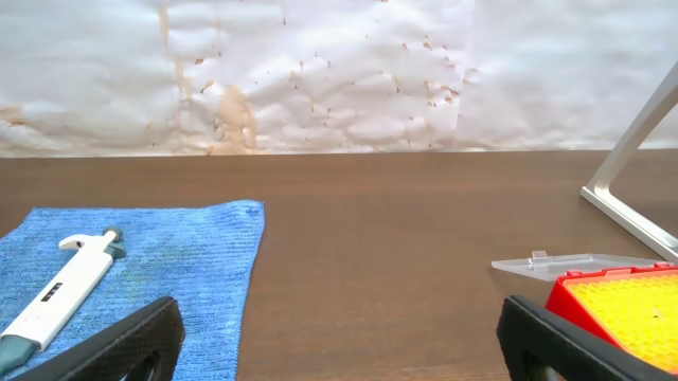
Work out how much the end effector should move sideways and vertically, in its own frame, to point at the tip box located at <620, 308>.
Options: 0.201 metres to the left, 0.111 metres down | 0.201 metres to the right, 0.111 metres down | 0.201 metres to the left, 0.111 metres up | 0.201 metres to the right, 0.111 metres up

0.201 metres to the right, 0.111 metres down

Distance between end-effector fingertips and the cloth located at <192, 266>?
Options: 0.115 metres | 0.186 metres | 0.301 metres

0.301 metres

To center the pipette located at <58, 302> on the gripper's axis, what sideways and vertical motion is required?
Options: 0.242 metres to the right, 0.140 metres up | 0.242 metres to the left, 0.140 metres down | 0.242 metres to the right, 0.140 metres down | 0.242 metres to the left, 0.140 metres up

0.242 metres to the left, 0.140 metres down

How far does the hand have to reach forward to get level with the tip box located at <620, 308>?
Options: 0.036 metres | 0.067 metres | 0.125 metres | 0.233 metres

0.125 metres

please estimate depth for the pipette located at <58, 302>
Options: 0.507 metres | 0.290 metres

0.290 metres

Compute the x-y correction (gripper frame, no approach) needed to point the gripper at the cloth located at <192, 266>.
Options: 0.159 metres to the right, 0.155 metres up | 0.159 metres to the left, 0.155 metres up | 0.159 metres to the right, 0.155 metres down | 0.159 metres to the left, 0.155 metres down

0.159 metres to the left, 0.155 metres down

